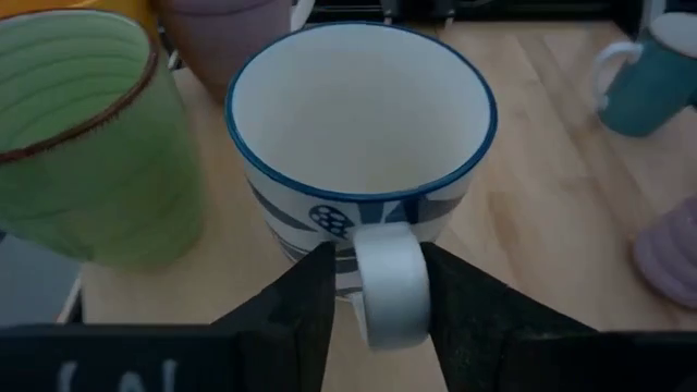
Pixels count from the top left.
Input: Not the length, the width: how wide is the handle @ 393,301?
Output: 1.7 centimetres, roughly.
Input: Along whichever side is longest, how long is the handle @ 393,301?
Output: Around 3.2 centimetres long.
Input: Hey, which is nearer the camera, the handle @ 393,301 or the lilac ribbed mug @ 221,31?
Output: The handle sits closer.
